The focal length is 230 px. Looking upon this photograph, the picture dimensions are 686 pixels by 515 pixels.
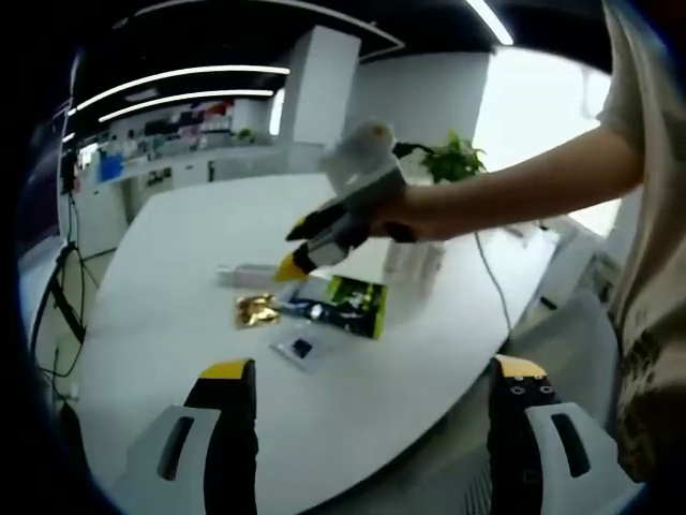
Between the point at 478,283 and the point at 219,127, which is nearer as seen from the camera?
the point at 478,283

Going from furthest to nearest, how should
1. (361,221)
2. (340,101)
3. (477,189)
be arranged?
(340,101) → (361,221) → (477,189)

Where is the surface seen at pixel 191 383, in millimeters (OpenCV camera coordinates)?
(-194, 133, 172)

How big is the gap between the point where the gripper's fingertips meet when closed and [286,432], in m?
0.138

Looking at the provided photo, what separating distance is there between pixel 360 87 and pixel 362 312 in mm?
3722

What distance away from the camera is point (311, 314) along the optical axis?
0.306 metres

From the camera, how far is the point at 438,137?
226.9 cm

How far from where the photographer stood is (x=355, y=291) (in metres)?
0.364

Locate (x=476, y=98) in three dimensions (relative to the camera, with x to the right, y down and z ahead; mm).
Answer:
(1218, -1814, 1777)

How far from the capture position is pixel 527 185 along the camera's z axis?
0.523ft

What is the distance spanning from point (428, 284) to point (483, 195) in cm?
24.6

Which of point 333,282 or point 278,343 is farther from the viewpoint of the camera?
point 333,282

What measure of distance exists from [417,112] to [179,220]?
9.245 feet

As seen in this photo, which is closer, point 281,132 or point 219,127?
point 281,132

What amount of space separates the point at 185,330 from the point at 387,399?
27.3cm

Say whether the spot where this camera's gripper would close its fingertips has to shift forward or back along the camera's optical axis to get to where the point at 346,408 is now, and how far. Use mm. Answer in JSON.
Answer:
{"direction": "forward", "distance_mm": 77}

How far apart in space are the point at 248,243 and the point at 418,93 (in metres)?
2.891

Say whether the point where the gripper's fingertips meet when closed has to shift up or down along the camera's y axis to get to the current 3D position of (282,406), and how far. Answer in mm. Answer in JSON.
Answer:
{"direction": "down", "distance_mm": 94}

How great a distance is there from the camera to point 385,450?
0.538 feet

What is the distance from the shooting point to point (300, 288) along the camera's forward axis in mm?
350

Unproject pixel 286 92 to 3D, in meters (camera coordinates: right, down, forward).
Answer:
(-1.003, -2.187, 2.174)

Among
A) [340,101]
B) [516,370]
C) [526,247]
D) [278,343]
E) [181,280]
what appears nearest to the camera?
[516,370]

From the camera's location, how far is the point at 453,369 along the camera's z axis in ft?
0.855

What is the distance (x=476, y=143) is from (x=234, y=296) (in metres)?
2.573

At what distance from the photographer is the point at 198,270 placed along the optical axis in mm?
334

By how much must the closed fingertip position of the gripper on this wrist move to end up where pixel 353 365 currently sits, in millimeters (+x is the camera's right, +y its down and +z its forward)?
(-12, 69, 127)

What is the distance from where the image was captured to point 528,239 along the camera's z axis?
883mm
